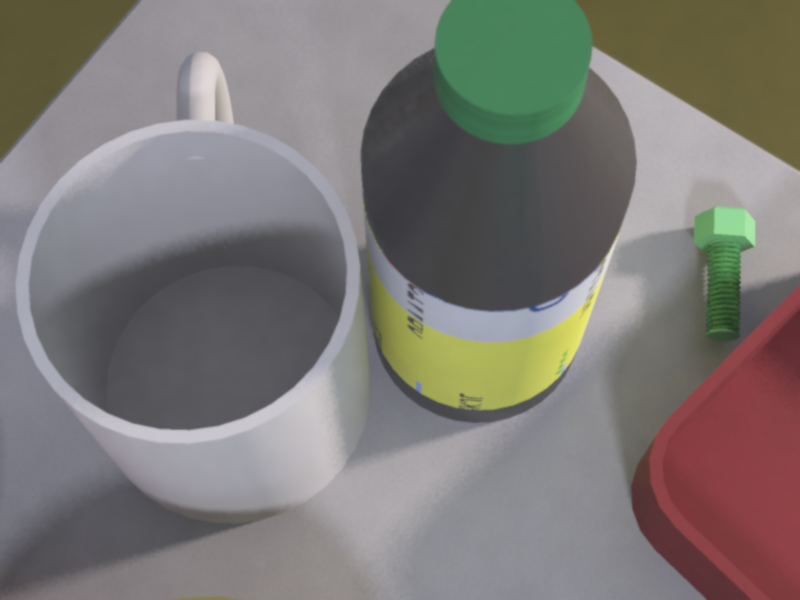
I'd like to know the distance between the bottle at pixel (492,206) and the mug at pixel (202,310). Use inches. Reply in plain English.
Best guess: 6.2 in.
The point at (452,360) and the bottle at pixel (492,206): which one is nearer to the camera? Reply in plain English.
The nearer one is the bottle at pixel (492,206).
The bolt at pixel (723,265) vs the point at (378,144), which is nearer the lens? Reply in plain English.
The point at (378,144), by the look of it.
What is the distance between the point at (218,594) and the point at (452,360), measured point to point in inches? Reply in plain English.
Close to 4.0 in.
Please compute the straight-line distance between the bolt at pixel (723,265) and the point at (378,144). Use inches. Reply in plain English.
That's roughly 6.0 in.
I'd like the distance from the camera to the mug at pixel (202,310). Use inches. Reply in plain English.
The depth is 17.3 in.
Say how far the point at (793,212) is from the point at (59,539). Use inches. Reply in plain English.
They're about 9.4 in apart.
